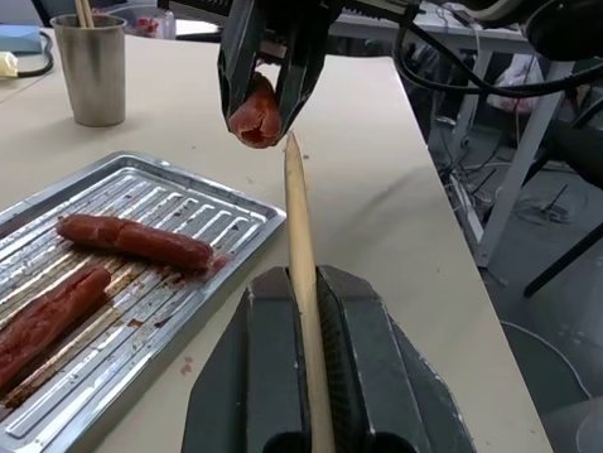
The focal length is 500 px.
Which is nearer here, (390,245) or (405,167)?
(390,245)

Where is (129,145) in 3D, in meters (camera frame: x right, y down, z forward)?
(-0.156, -0.073, 0.443)

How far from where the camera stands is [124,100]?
485 millimetres

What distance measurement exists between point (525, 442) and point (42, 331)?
0.223 metres

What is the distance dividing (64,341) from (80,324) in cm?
1.2

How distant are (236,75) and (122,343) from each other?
135mm

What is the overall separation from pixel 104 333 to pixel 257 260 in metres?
0.106

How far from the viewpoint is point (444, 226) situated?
0.375 metres

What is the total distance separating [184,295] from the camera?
268 mm

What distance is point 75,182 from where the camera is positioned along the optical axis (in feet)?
1.122

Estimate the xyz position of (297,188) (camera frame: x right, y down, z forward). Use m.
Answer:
(-0.001, -0.010, 0.141)

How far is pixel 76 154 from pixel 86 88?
0.077 meters

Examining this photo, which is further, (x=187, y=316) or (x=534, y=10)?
(x=534, y=10)

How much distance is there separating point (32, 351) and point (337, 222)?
0.218 meters

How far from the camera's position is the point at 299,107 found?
21.7cm

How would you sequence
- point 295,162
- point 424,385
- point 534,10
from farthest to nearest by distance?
1. point 534,10
2. point 295,162
3. point 424,385

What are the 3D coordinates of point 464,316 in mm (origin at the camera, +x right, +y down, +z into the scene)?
(93, 52, 289)

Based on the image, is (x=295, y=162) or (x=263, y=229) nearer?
(x=295, y=162)

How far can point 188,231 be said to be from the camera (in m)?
0.321

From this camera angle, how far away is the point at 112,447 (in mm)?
190

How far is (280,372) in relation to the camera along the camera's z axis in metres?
0.065

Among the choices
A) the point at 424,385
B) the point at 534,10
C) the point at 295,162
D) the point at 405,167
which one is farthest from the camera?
the point at 405,167

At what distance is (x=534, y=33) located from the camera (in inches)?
12.79
